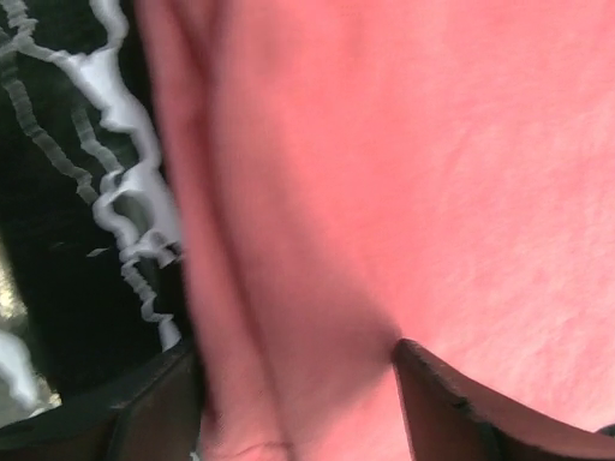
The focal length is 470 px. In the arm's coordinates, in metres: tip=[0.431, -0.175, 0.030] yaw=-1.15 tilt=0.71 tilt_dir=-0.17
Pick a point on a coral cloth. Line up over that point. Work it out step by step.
Coral cloth: pixel (454, 174)
Going straight down, the gripper lands at: (302, 353)
Error right in the image ≈ 0.044 m
Error up in the image ≈ 0.056 m
Image right, in the arm's axes = (cos(yaw), sin(yaw)) = (cos(-1.15), sin(-1.15)) = (0.408, -0.913)
Image up, in the arm's axes = (-sin(yaw), cos(yaw)) = (0.913, 0.408)
Move = error right × image right + error up × image up = 0.044 × (0.408, -0.913) + 0.056 × (0.913, 0.408) = (0.069, -0.017) m
Goal = tip + move = (0.431, -0.175) + (0.069, -0.017) = (0.500, -0.192) m
Distance to move = √(0.069² + (-0.017)²) = 0.071 m
Lined up already (within 0.02 m)? 0.071 ≥ 0.02, so no
